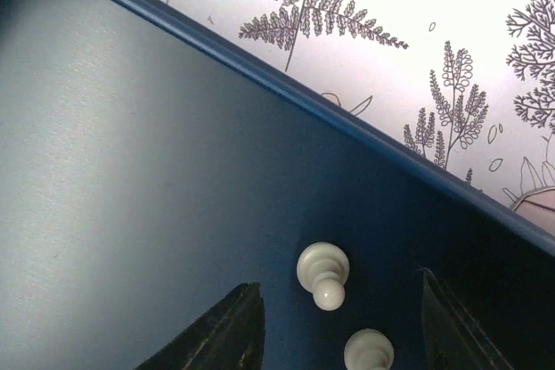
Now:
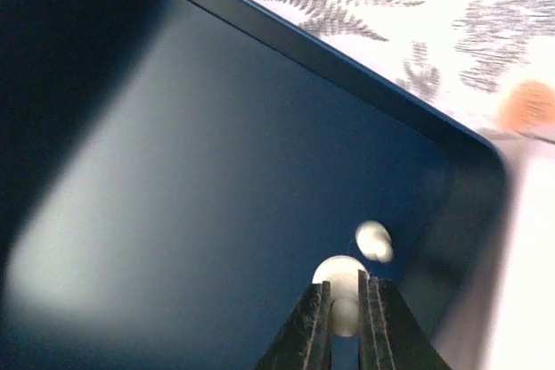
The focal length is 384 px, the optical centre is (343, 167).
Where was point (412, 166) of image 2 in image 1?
[435, 243]
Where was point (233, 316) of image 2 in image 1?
out of view
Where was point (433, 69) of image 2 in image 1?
[474, 94]
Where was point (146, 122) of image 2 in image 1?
[3, 175]
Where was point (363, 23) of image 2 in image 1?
[367, 17]
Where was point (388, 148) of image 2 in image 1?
[400, 216]
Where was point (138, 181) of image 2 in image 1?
out of view
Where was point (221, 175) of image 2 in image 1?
[131, 259]
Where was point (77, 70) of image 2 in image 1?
out of view
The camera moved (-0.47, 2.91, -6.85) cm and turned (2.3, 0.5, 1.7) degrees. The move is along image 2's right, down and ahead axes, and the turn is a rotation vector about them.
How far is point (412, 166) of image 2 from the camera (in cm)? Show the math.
Same point in image 1: (435, 243)
Lens distortion: small
With the camera's turn undone = (435, 243) rotated by (-2.3, -0.5, -1.7) degrees = (435, 256)
Shift in y = 256 − 166 = 90 px
Pixels from centre = 256 − 167 = 89 px
Depth = (focal length × move down − pixels from centre × move ahead) ÷ shift = (384 × 2.91 − 89 × (-6.85)) ÷ 90 = (1117.44 − (-609.65)) ÷ 90 = 1727.09 ÷ 90 = 19.2 cm
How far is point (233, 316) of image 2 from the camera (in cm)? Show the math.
Same point in image 1: out of view, so can't triangulate
Depth ≈ 18.1 cm
